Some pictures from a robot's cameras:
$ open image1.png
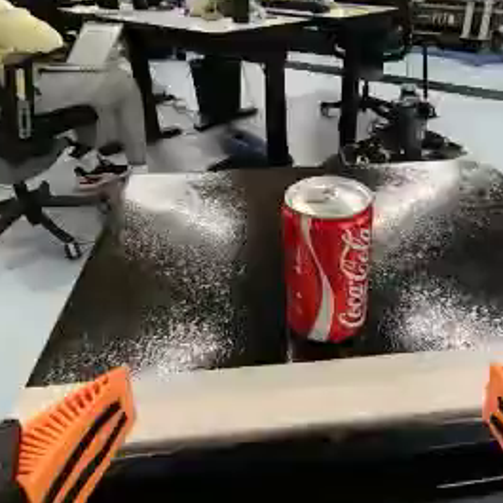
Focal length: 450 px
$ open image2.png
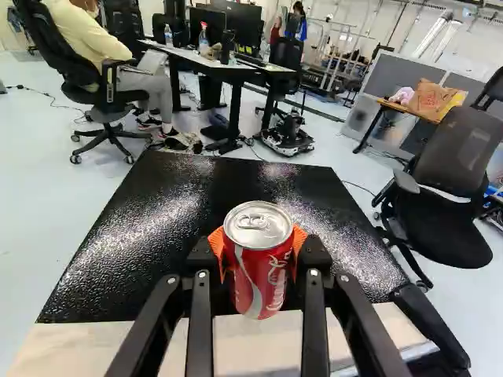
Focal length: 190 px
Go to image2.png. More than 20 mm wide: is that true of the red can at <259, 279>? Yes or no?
yes
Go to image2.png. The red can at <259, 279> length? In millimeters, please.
Measured along its longest side, the red can at <259, 279> is about 108 mm.
